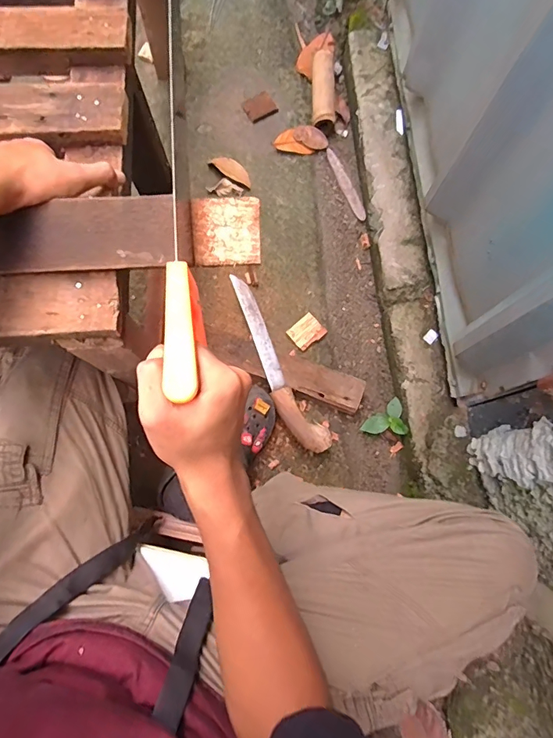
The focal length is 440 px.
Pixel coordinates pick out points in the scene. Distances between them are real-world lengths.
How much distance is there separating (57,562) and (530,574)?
0.50m

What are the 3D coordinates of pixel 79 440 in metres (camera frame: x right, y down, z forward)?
(-0.223, 0.081, 0.492)

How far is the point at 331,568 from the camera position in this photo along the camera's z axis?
49.0 cm

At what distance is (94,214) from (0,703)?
1.159 ft

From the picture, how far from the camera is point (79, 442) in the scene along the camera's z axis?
1.610ft

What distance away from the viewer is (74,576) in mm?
431

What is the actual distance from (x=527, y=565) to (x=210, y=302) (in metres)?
0.65

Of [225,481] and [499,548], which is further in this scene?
[499,548]

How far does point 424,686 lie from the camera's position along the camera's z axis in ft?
1.46

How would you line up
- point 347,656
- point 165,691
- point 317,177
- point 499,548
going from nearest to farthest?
point 165,691 < point 347,656 < point 499,548 < point 317,177

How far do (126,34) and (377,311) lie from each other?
1.962 feet

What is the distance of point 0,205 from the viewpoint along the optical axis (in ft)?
1.10

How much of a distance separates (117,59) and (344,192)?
22.18 inches

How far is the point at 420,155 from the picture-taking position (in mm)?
820

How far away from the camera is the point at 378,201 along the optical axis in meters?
0.86

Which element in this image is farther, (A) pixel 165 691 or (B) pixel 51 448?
(B) pixel 51 448

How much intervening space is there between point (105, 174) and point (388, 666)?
541 mm

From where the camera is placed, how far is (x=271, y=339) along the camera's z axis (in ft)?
2.75

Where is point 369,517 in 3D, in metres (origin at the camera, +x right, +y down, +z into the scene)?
(0.121, 0.195, 0.570)

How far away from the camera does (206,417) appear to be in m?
0.31

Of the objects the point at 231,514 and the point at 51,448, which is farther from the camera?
the point at 51,448

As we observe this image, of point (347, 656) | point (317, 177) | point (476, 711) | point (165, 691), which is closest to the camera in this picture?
point (165, 691)

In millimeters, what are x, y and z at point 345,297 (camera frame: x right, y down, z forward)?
(140, -145, 884)
